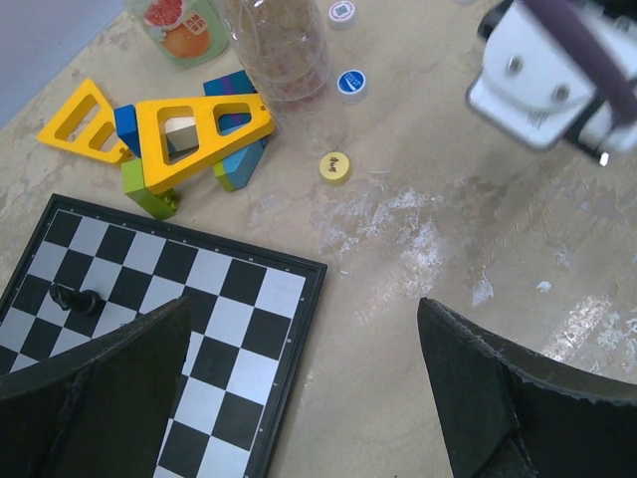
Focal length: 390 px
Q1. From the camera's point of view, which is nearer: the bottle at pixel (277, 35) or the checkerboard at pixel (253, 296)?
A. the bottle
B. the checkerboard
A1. A

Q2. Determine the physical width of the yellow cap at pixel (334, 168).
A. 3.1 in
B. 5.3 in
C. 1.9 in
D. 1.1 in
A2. D

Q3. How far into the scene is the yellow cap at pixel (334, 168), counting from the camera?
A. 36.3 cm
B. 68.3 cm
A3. A

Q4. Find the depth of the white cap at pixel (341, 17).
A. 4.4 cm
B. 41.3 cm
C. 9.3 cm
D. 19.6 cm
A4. B

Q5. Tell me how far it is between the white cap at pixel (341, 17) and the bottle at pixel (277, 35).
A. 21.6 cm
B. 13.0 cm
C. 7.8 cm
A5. A

